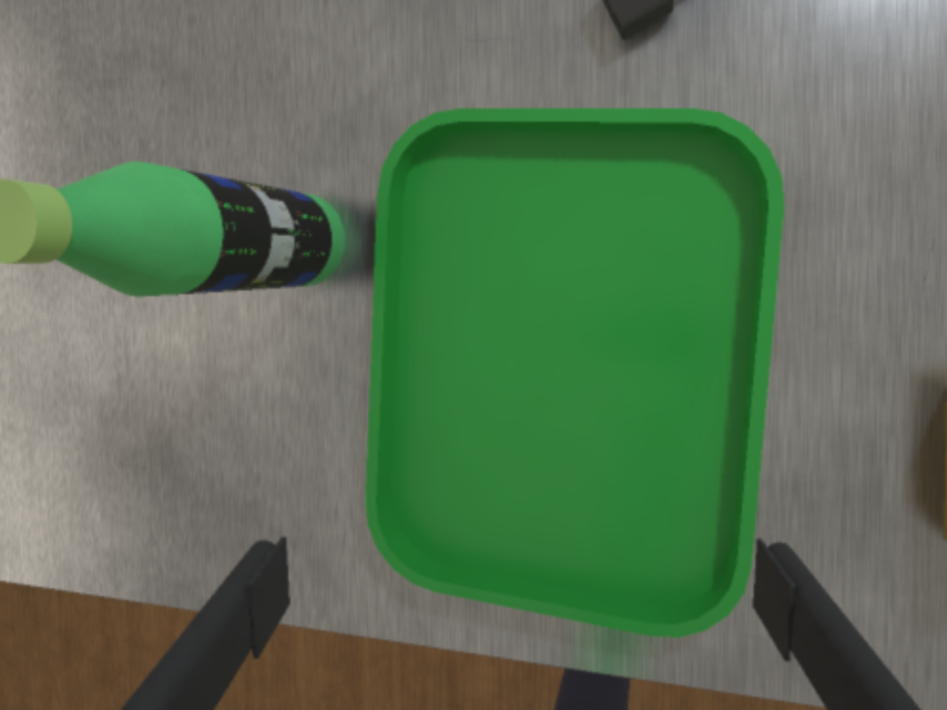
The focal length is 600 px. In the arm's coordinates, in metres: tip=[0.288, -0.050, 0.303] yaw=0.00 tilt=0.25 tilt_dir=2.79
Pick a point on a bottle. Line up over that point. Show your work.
Bottle: at (164, 230)
Going straight down, the gripper lands at: (611, 381)
Offset right in the image ≈ -0.174 m
Offset up in the image ≈ 0.082 m
Image right, in the arm's axes = (cos(yaw), sin(yaw)) = (cos(0.00), sin(0.00)) = (1.000, 0.000)
Image up, in the arm's axes = (-sin(yaw), cos(yaw)) = (0.000, 1.000)
Move = offset right × image right + offset up × image up = -0.174 × (1.000, 0.000) + 0.082 × (0.000, 1.000) = (-0.174, 0.082) m
Target = tip + move = (0.288, -0.050) + (-0.174, 0.082) = (0.114, 0.032) m
Distance to move = √((-0.174)² + 0.082²) = 0.192 m
Already lined up (within 0.02 m)? 0.192 ≥ 0.02, so no
